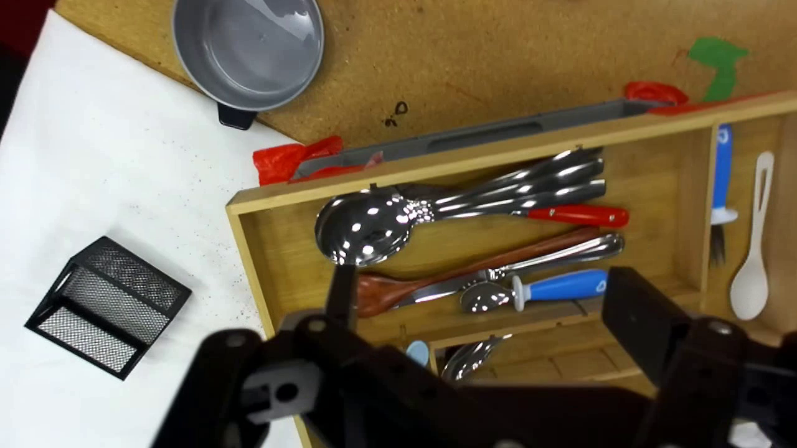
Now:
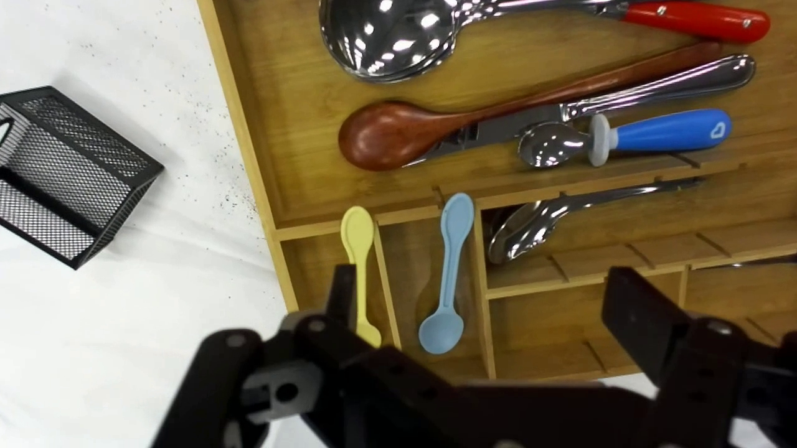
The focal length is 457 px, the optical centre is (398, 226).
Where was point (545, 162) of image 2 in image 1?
[480, 308]
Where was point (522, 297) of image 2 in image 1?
hidden
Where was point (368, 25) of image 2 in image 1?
[348, 239]
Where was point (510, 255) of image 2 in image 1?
[458, 377]
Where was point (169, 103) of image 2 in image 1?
[197, 244]
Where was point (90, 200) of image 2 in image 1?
[131, 318]
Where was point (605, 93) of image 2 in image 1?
[521, 260]
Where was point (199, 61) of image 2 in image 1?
[221, 215]
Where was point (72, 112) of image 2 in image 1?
[122, 257]
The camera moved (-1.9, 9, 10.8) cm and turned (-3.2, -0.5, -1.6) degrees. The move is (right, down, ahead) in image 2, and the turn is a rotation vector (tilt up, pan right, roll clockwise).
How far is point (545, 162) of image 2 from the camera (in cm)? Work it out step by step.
In image 1: (480, 308)
Lens distortion: small
Without the rotation = (480, 308) rotated by (3.2, 0.5, 1.6) degrees = (481, 284)
Parallax in y = 284 − 162 = 122 px
Pixels from centre = 284 − 226 = 58 px
Depth = (focal length × move down − pixels from centre × move ahead) / parallax = (457 × 9 − 58 × 10.8) / 122 = (4113 − 626.4) / 122 = 3486.6 / 122 = 28.6 cm
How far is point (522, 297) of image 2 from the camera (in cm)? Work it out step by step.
In image 1: hidden, so can't triangulate
Estimated depth ≈ 32.8 cm
